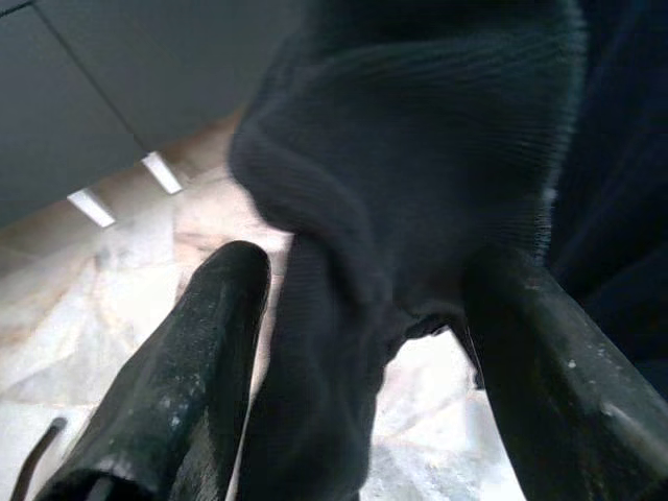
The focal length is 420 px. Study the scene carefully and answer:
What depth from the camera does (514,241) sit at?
96mm

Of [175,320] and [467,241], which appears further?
[467,241]

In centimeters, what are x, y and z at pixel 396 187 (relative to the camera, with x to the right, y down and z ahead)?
(1.3, -1.4, 8.6)

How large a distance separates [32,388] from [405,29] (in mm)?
1076

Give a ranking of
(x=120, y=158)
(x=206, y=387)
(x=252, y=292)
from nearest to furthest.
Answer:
(x=206, y=387) < (x=252, y=292) < (x=120, y=158)

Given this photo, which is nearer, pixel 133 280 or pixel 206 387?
pixel 206 387

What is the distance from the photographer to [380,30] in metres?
0.071

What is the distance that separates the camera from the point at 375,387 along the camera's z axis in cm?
11.8

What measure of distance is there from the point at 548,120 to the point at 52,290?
115.1cm

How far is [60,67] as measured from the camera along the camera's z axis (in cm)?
65.8

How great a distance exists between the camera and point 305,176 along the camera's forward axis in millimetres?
80

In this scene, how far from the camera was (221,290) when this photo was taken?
72mm

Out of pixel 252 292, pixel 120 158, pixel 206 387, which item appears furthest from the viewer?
pixel 120 158

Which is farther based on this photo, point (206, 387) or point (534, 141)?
point (534, 141)

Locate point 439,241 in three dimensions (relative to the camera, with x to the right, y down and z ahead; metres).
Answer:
(0.024, -0.003, 0.095)

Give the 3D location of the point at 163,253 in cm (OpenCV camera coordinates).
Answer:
(-40.0, -0.2, 98.7)

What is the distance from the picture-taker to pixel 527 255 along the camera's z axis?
3.26 inches

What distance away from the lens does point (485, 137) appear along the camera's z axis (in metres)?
0.081

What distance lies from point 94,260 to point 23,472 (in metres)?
0.466

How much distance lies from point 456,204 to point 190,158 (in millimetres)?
1146

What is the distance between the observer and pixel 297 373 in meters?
0.086
